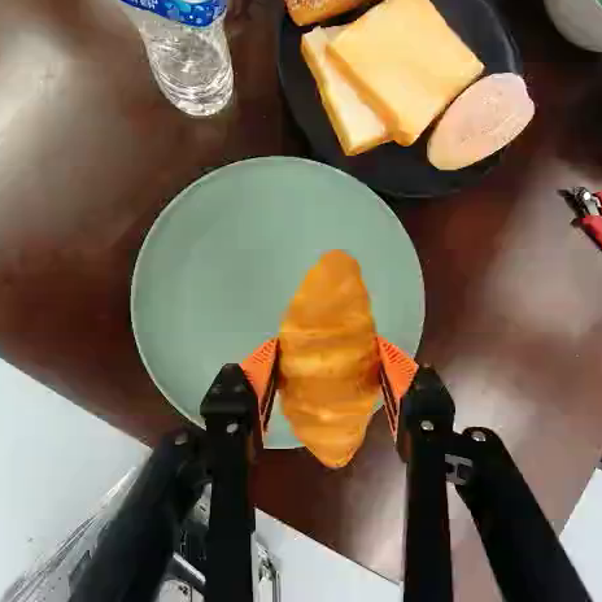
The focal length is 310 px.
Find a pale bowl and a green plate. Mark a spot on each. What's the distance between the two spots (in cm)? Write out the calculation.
Pale bowl: at (577, 16), depth: about 30.0 cm
Green plate: at (205, 271), depth: about 26.5 cm
Offset across the image: about 44.4 cm
Depth offset = 30.0 - 26.5 = 3.5 cm
Total distance = sqrt(offset across the image^2 + depth offset^2) = sqrt(44.4^2 + 3.5^2) = 44.5 cm
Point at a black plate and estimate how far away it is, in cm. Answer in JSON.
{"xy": [400, 177], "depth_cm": 30.9}
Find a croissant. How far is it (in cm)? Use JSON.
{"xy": [328, 358], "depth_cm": 16.4}
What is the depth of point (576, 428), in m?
0.350
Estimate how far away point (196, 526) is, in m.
0.899
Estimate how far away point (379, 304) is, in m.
0.297
